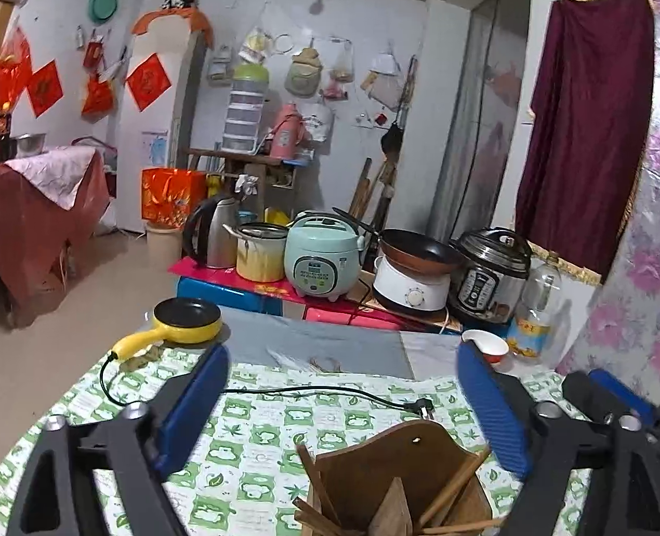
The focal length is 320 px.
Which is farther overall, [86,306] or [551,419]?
[86,306]

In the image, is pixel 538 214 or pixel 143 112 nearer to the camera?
pixel 538 214

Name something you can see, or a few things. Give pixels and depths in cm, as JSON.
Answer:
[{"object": "green-checked tablecloth", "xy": [259, 430], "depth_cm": 40.5}, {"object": "yellow electric pan", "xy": [184, 317], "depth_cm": 60.8}, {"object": "wooden utensil holder", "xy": [396, 523], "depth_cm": 18.6}]

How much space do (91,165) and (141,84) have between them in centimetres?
90.3

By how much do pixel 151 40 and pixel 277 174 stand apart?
4.837 ft

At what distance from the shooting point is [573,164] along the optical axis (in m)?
0.709

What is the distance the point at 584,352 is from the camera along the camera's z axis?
57.9cm

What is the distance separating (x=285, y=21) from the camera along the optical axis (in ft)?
6.106

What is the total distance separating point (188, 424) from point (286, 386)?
457mm

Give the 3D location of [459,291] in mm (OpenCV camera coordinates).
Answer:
(378, 71, 885)

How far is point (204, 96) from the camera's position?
2082 millimetres

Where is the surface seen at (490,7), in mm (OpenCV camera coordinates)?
(1065, -1761, 1403)

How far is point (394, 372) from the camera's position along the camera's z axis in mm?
623

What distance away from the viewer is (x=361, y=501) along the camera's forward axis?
0.225 m

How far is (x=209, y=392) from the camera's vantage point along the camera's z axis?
10.4 cm

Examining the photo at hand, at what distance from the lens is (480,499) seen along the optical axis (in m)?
0.193

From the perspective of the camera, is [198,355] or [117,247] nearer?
[198,355]

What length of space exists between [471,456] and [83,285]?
196.8cm
